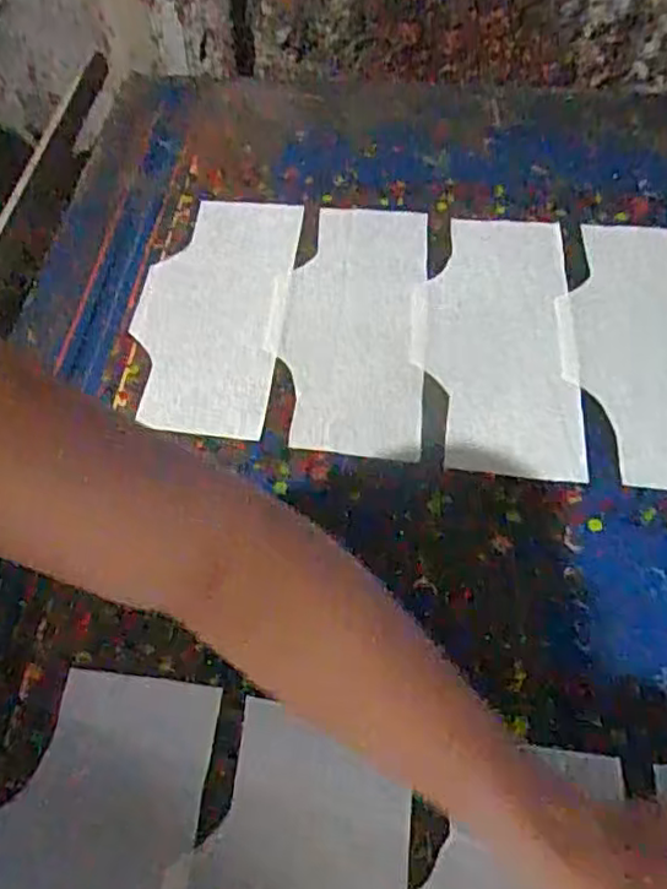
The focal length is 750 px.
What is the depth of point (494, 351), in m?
0.663
